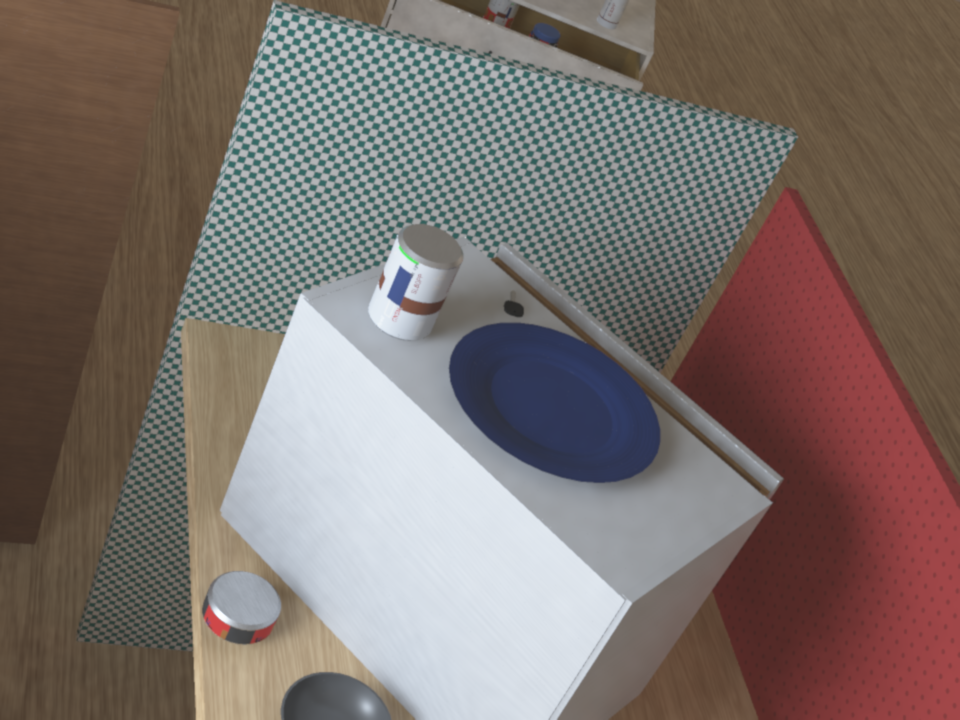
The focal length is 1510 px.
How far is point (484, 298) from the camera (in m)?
1.759
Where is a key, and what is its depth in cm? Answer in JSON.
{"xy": [513, 306], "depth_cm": 176.1}
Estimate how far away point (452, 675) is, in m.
1.655
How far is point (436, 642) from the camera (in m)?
1.656
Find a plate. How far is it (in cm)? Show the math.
Pixel: (554, 402)
Opposite edges: (451, 354), (657, 450)
Size in pixels = √((657 - 451)² + (450 - 354)²) = 227 px
Physical size ≈ 24.7 cm
Distance from the camera = focal length · physical size / size in pixels = 1510 · 24.7 / 227 = 164.3 cm
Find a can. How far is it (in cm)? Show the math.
Pixel: (415, 282)
Opposite edges: (391, 335), (438, 229)
Size in pixels = √((438 - 391)² + (335 - 229)²) = 116 px
Physical size ≈ 12.5 cm
Distance from the camera = focal length · physical size / size in pixels = 1510 · 12.5 / 116 = 162.7 cm
